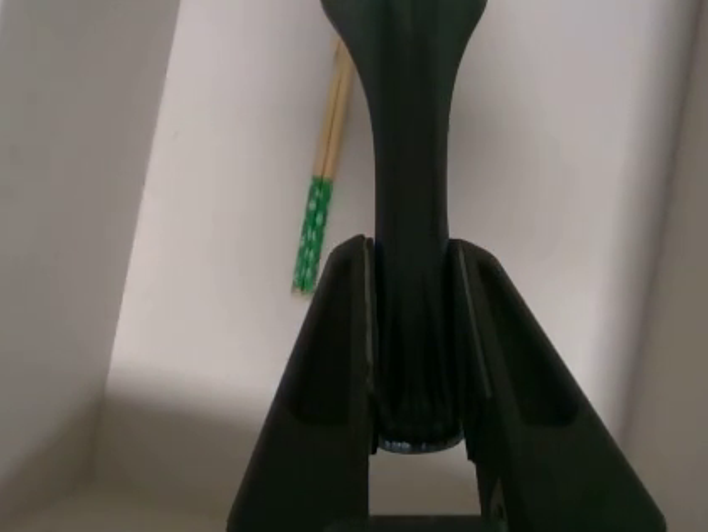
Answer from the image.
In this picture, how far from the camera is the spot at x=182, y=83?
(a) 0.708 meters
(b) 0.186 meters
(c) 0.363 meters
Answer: (c)
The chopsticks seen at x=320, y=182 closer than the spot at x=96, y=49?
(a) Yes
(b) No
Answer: (b)
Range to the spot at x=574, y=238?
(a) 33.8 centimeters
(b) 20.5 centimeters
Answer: (a)
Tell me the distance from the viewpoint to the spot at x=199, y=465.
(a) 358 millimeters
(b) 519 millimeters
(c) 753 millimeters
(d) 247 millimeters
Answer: (a)
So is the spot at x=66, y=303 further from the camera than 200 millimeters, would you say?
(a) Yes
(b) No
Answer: (a)
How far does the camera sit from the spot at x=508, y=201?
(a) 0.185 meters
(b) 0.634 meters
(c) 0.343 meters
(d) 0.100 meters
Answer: (c)
